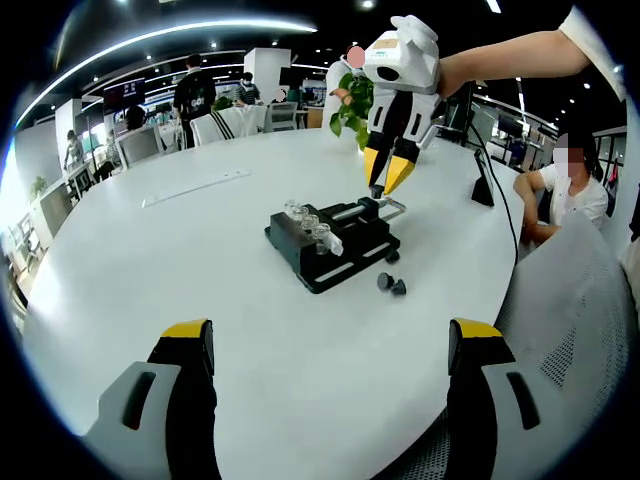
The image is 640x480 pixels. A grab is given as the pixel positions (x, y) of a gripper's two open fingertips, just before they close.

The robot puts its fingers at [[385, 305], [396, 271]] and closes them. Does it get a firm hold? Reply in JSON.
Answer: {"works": true}

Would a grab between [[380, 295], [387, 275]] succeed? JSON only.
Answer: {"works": true}

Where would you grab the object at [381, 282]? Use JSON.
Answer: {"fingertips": [[385, 298], [395, 277]]}

